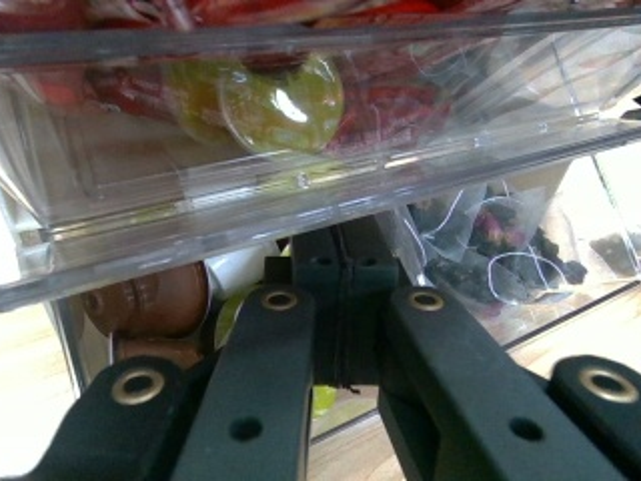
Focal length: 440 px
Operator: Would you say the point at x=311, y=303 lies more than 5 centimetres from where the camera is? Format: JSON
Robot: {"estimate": true}
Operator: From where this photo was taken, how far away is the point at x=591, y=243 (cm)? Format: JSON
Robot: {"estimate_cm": 24.2}
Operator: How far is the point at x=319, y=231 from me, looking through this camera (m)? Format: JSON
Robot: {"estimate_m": 0.100}
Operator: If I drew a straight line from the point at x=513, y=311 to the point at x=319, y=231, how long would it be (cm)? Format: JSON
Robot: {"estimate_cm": 16.5}
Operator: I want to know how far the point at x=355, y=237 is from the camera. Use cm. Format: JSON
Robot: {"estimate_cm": 10.0}
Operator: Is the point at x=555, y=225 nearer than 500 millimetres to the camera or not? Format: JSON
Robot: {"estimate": true}
